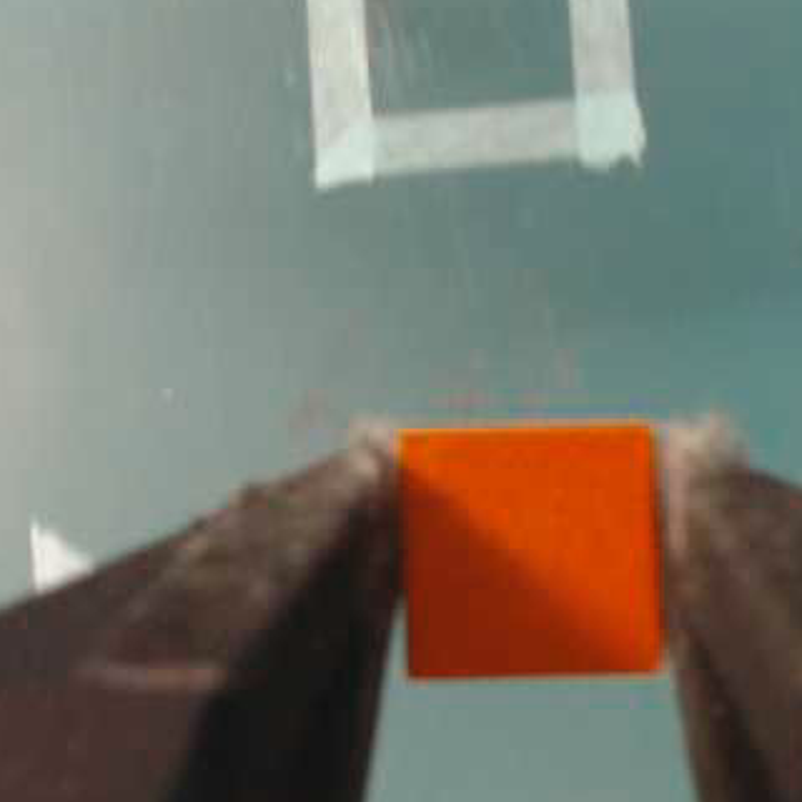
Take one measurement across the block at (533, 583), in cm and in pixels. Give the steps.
Physical size ≈ 2.4 cm
Endpoints: (527, 427), (537, 677)
Size in the image = √((537 - 527)² + (677 - 427)²) = 250 px
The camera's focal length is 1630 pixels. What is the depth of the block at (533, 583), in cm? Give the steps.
Distance = focal length × physical size / size in the image = 1630 × 2.4 / 250 = 15.6 cm
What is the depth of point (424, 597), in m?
0.154
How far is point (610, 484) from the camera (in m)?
0.153
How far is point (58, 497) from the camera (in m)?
0.308
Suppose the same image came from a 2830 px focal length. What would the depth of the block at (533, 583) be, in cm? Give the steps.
Distance = focal length × physical size / size in the image = 2830 × 2.4 / 250 = 27.2 cm
